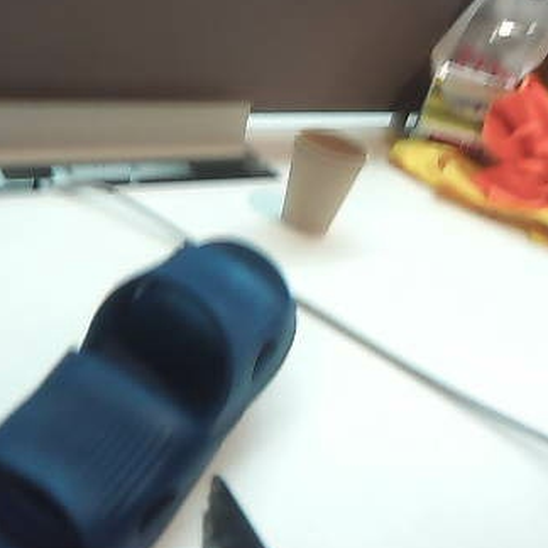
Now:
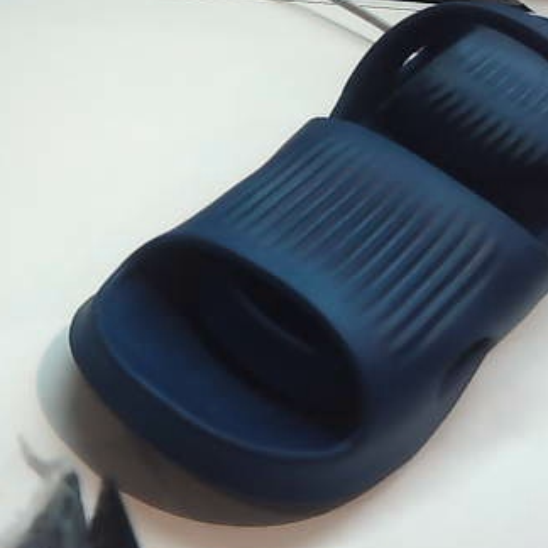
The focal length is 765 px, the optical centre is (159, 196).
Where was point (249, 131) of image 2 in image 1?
[48, 331]
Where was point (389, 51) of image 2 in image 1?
[116, 298]
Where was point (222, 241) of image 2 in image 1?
[3, 457]
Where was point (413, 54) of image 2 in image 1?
[133, 296]
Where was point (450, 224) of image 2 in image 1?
[142, 424]
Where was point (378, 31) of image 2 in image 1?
[157, 216]
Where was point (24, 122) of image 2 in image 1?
out of view
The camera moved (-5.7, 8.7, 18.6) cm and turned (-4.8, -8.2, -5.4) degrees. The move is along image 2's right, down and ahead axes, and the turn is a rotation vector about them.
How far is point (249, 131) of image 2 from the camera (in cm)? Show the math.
Match in image 1: (48, 331)
Lens distortion: small
Without the rotation = (48, 331) rotated by (4.8, 8.2, 5.4) degrees = (150, 259)
Disparity in y = 259 - 131 = 128 px
Pixels from centre = 259 - 196 = 63 px
Depth = (focal length × move down - pixels from centre × move ahead) / disparity = (765 × 8.7 - 63 × 18.6) / 128 = (6655.5 - 1171.8) / 128 = 5483.7 / 128 = 42.8 cm
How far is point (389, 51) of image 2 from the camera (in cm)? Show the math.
Match in image 1: (116, 298)
Lens distortion: small
Without the rotation = (116, 298) rotated by (4.8, 8.2, 5.4) degrees = (219, 234)
Disparity in y = 234 - 51 = 183 px
Pixels from centre = 234 - 196 = 38 px
Depth = (focal length × move down - pixels from centre × move ahead) / disparity = (765 × 8.7 - 38 × 18.6) / 183 = (6655.5 - 706.8) / 183 = 5948.7 / 183 = 32.5 cm
